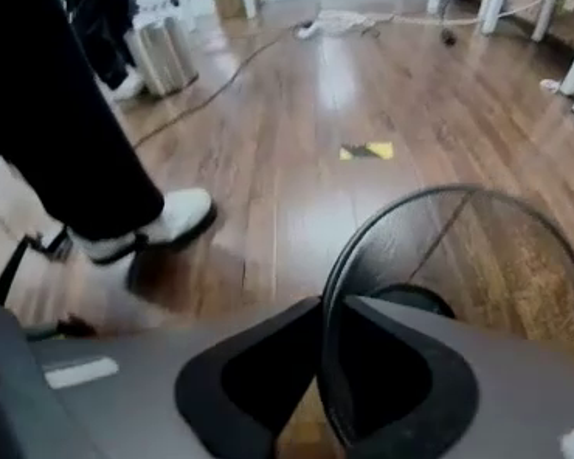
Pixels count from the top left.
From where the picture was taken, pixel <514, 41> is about 683 millimeters away.
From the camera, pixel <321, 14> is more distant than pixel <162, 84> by 320 millimeters.
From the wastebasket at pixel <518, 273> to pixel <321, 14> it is 1739 millimeters.
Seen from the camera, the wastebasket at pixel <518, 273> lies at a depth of 292 millimeters.
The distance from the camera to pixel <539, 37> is 624 millimeters.
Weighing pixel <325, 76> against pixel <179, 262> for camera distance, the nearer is pixel <179, 262>.
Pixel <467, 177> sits 405 millimeters from the camera.
